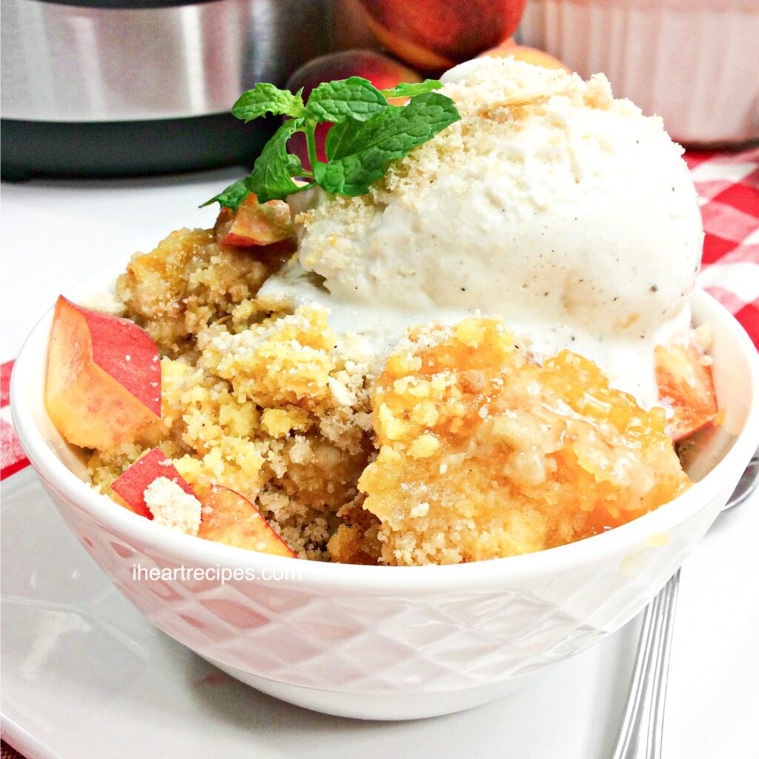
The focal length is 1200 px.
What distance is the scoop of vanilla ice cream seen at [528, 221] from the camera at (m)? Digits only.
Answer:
0.210
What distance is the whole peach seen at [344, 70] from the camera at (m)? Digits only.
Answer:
0.427
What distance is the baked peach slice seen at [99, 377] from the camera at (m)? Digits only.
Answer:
0.206
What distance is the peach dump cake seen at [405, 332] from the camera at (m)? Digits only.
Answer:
0.209
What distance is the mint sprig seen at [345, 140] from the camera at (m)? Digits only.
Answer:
0.221
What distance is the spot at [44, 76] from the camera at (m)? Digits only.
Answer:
0.406
